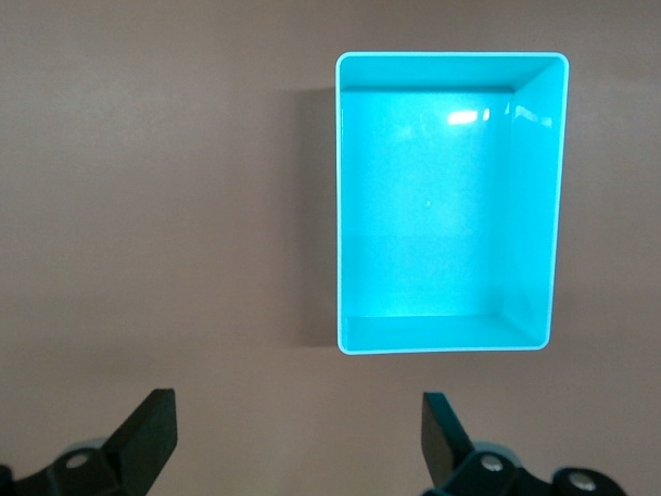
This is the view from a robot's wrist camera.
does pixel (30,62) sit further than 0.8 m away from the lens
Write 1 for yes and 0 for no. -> 0
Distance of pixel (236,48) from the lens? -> 0.511 m
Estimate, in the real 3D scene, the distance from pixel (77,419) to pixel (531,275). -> 0.618 m
